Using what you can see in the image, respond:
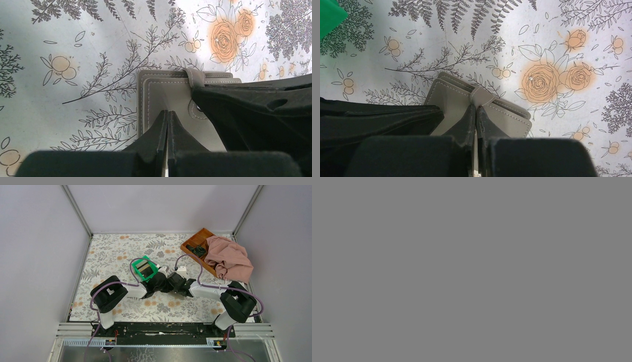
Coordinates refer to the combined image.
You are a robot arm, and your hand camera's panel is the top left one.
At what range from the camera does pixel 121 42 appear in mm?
148

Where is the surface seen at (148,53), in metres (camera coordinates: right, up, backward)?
(-0.006, 0.028, -0.159)

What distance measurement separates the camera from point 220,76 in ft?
0.642

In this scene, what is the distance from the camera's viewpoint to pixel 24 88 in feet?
0.396

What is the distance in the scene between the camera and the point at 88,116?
139mm

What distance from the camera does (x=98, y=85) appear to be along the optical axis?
0.464ft

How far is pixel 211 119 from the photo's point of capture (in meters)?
0.148

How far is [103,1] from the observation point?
140 millimetres

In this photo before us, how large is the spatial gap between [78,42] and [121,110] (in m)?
0.055

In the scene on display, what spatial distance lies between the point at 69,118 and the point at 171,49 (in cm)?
9.5

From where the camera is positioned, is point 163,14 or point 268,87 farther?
point 163,14

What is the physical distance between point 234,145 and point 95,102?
0.332ft

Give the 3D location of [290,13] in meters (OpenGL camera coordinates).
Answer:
(0.189, 0.105, -0.262)

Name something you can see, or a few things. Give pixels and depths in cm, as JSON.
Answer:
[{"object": "holder", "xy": [168, 93], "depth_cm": 15.5}]

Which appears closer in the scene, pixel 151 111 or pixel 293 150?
pixel 293 150

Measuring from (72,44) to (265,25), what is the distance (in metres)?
0.221

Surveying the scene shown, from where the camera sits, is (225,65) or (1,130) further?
(225,65)

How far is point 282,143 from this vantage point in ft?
0.322
